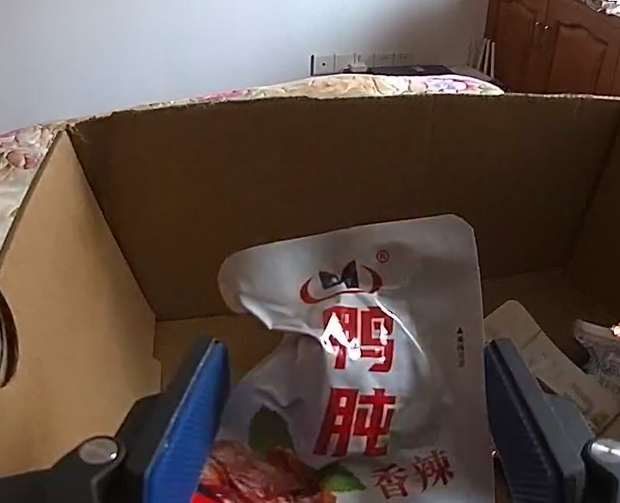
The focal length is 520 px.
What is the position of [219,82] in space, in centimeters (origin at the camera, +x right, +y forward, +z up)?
(-35.3, 187.5, 63.7)

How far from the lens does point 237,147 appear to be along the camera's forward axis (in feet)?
0.76

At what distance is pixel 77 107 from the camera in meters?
1.77

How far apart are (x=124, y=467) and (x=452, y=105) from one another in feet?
0.71

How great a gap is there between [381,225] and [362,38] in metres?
1.97

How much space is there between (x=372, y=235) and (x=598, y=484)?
0.259 feet

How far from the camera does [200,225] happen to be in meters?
0.25

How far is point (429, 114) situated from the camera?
0.24 meters

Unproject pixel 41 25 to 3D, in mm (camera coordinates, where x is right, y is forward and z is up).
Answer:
(-978, 1533, 778)

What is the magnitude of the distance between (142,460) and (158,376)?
7.43 inches

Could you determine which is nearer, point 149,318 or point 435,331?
point 435,331

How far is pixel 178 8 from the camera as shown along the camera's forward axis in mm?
1652

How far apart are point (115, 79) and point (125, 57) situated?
0.302 feet

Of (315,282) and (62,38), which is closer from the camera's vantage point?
(315,282)

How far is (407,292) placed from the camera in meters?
0.12

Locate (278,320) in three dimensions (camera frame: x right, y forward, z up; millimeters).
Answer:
(-7, 117, -16)

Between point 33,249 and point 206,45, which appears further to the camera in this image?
point 206,45

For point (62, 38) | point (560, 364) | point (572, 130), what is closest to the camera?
point (560, 364)

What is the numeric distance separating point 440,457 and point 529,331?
163 millimetres

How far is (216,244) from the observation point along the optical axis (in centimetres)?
26.0

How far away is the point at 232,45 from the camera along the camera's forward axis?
70.64 inches

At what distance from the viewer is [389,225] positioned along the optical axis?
0.13m

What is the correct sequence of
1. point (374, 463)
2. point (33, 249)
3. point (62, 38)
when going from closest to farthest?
point (374, 463), point (33, 249), point (62, 38)
